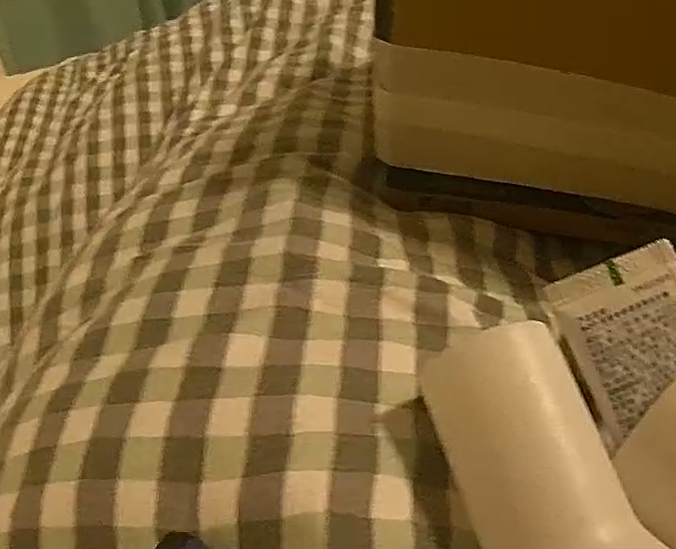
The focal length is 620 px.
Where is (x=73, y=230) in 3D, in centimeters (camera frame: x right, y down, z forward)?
(-16.7, -3.2, 36.3)

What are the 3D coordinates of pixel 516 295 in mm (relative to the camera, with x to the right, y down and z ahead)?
(58, 6, 195)

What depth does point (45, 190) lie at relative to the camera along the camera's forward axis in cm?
37.8

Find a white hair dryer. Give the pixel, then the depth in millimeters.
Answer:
(555, 545), 101 millimeters

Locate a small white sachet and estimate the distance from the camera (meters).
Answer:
[630,327], 0.128 meters

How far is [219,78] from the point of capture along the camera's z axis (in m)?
0.407

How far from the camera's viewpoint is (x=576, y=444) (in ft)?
0.370

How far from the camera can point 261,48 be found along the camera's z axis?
16.45 inches

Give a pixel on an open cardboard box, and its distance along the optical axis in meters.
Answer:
(636,76), 0.176 meters

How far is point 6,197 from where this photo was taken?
38.6cm

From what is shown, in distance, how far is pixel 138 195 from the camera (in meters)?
0.250

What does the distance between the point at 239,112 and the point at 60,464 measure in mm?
234

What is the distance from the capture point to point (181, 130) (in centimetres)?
37.4

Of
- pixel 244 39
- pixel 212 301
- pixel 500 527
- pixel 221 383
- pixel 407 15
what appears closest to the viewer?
pixel 500 527

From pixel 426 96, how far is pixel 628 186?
7.8cm

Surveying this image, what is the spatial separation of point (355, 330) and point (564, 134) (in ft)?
0.341

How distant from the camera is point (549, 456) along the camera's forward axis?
0.365ft

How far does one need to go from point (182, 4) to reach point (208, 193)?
63.69 inches

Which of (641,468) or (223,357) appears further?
(223,357)

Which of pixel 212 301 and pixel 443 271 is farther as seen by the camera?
pixel 443 271
